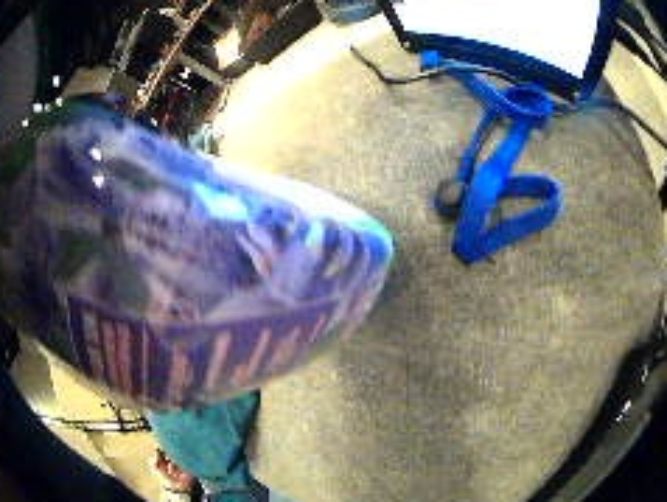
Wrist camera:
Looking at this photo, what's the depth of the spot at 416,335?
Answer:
10.9 cm
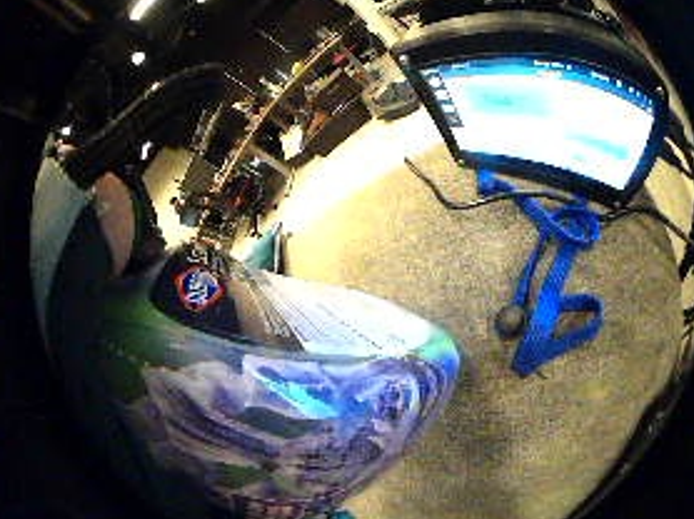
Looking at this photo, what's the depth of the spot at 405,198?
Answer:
15.7 cm
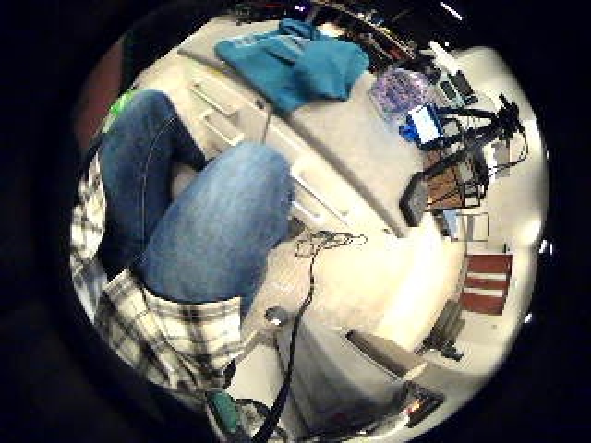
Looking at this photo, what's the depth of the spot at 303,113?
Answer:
19.5 cm
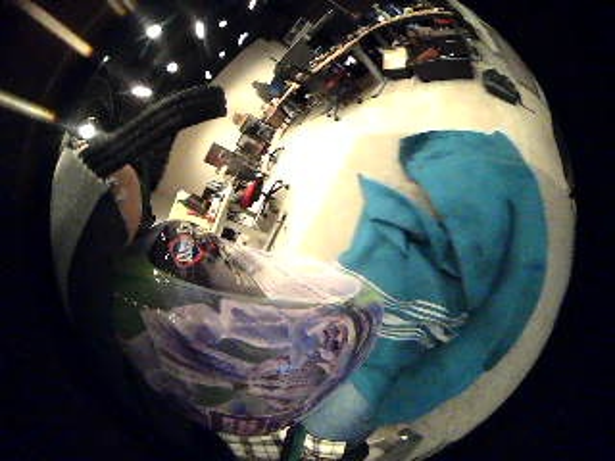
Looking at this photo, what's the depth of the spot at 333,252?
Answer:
30.2 cm
